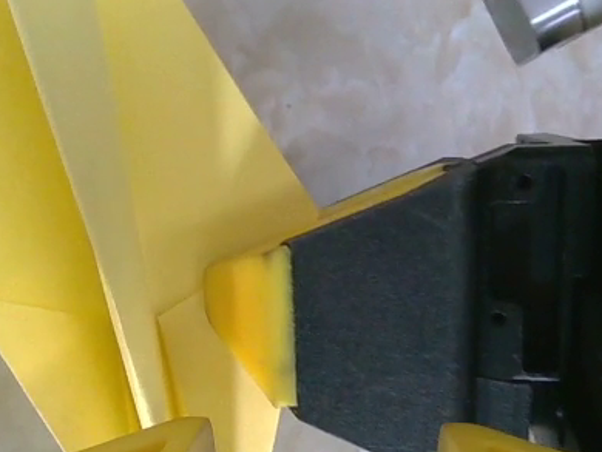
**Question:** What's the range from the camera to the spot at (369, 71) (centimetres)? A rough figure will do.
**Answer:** 22 centimetres, roughly.

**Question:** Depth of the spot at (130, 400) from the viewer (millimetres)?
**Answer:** Estimated at 144 millimetres.

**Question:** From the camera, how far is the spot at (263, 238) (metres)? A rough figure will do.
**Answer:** It's roughly 0.15 metres from the lens.

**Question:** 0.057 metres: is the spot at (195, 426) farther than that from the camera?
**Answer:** yes

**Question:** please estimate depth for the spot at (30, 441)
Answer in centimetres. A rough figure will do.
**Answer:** It's about 14 centimetres away.

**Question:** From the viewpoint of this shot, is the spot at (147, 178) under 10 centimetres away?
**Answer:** no

